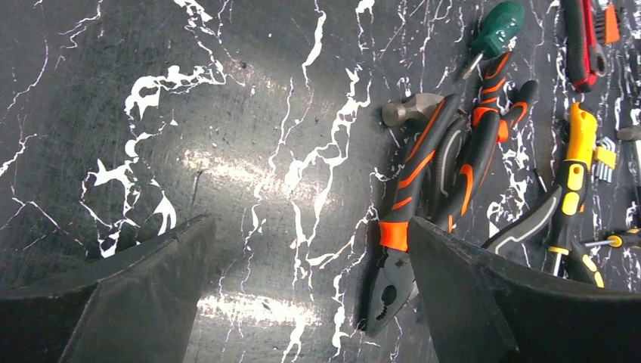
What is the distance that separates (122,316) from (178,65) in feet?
0.554

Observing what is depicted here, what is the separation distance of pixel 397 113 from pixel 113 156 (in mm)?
198

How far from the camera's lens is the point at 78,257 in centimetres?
17.4

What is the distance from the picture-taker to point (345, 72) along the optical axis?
0.259 m

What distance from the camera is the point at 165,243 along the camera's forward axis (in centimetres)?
10.6

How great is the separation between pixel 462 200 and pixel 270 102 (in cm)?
16.0

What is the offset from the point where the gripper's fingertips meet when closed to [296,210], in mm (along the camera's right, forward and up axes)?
(-10, 83, -1)

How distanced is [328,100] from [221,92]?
3.15 inches

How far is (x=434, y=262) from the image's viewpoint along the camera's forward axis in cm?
11.7

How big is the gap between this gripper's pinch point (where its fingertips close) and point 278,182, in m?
0.084

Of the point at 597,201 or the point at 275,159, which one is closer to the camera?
the point at 275,159

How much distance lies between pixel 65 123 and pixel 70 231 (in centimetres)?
5.8

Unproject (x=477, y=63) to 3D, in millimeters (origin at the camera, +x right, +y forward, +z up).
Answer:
(159, 317, 118)

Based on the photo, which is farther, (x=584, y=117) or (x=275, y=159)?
(x=584, y=117)

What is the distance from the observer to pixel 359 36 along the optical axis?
26.7 cm

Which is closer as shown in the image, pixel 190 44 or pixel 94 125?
pixel 94 125

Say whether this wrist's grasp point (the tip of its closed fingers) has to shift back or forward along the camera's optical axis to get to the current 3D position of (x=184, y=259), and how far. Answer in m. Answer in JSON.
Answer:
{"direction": "back", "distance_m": 0.034}

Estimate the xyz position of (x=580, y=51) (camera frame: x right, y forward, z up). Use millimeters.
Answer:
(326, 394, 163)

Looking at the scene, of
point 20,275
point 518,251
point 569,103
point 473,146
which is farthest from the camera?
point 569,103

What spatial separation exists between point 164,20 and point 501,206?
13.24 inches

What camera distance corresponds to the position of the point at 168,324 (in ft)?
0.344

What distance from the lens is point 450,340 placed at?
0.104 metres

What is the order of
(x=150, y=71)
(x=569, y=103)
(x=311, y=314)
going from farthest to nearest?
(x=569, y=103) > (x=311, y=314) > (x=150, y=71)

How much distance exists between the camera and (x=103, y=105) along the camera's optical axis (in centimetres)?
18.4

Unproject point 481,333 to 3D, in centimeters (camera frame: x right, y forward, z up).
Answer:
(4.4, 8.5, -3.9)

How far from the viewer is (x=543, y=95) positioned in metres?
0.379

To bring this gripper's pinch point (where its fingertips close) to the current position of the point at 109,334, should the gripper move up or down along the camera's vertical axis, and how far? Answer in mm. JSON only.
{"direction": "down", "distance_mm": 17}
